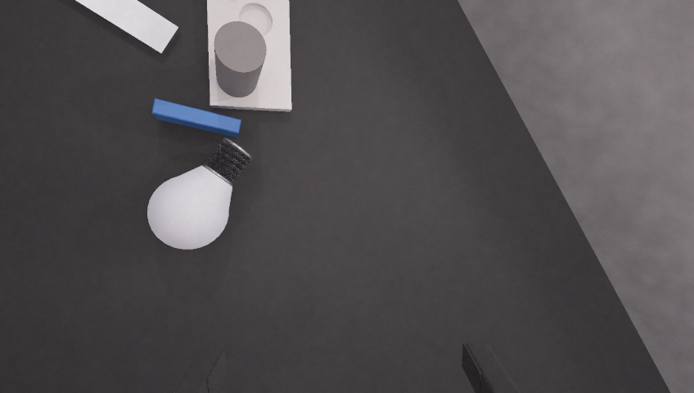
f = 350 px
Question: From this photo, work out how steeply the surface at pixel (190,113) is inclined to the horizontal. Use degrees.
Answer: 1°

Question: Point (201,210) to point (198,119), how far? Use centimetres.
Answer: 7 centimetres

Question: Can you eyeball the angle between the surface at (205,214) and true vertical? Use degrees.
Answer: 63°

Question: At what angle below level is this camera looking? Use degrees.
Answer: 71°

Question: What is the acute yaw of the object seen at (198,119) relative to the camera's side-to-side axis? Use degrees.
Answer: 11°

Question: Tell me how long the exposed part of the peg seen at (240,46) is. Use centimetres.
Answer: 6 centimetres

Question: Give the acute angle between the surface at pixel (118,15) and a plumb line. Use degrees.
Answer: 90°

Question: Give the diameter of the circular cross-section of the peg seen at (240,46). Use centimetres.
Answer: 3 centimetres

